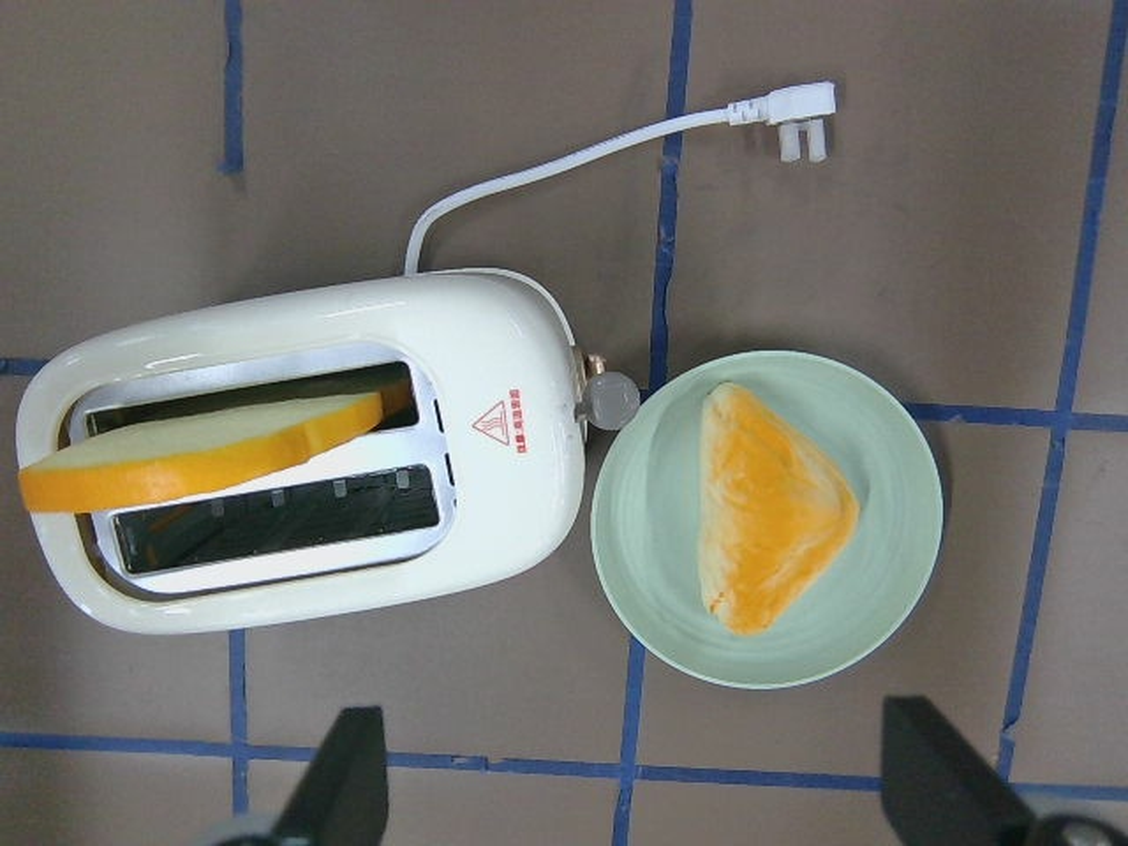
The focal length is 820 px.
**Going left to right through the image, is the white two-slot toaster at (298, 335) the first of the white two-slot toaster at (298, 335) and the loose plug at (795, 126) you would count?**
Yes

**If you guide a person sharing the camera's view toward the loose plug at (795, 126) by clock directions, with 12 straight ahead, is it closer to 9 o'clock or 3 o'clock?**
3 o'clock

